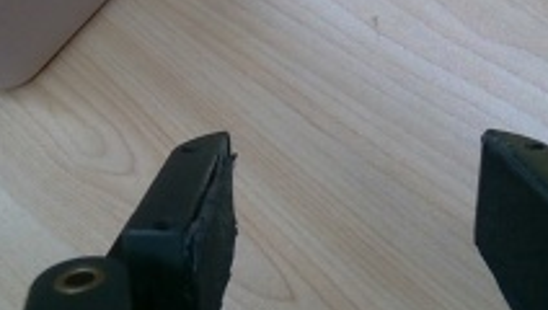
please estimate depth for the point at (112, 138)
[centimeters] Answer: 21.9
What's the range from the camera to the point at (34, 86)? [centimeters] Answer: 22.7
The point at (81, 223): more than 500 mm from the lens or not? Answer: no
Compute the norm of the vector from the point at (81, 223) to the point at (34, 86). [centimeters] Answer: 5.8
